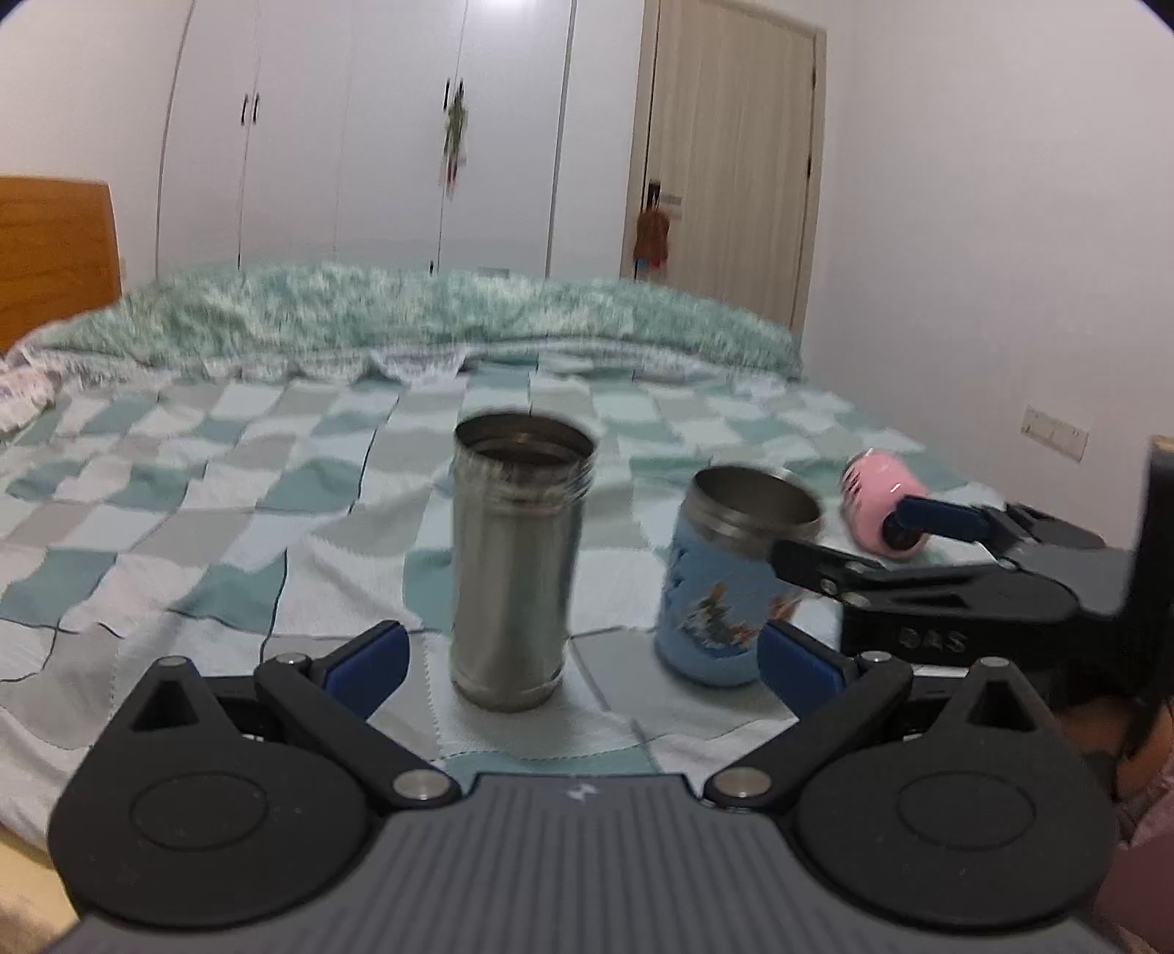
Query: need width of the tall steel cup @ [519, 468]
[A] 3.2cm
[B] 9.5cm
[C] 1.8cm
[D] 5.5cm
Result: [D] 5.5cm
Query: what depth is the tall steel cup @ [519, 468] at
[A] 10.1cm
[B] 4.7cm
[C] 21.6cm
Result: [C] 21.6cm
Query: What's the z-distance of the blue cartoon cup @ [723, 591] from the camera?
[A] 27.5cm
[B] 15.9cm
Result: [A] 27.5cm
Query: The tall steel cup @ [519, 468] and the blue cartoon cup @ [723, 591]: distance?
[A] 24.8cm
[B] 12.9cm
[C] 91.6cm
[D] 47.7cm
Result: [B] 12.9cm
